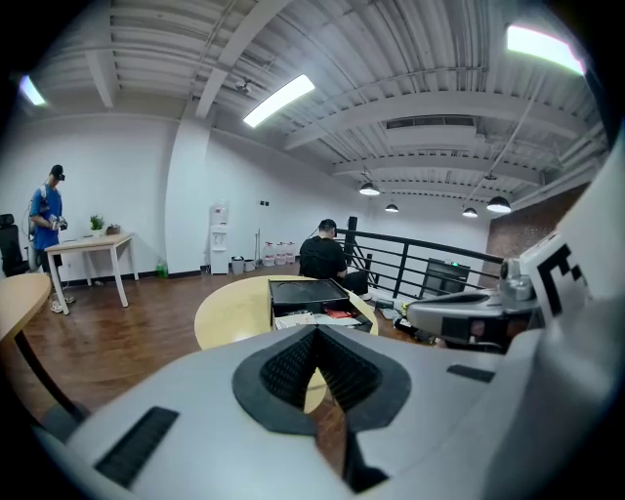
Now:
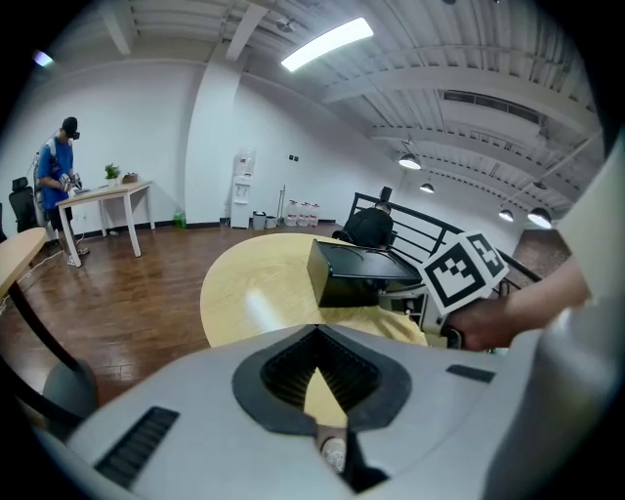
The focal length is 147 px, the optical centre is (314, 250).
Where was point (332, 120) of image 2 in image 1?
[295, 164]
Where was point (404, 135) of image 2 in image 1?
[360, 167]
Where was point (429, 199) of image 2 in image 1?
[397, 218]
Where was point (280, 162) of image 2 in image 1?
[253, 208]
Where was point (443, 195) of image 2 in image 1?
[409, 211]
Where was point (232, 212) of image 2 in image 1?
[212, 259]
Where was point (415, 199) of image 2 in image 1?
[384, 221]
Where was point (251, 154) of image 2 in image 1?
[225, 204]
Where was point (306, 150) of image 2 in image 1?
[275, 195]
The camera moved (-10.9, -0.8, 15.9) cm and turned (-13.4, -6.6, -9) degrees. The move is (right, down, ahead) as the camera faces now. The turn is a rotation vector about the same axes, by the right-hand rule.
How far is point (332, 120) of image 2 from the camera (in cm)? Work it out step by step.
Match in image 1: (295, 164)
Lens distortion: too large to triangulate
Depth by eye ≈ 258.2 cm
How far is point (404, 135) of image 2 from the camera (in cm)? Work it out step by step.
Match in image 1: (360, 167)
Lens distortion: too large to triangulate
Depth by eye ≈ 258.4 cm
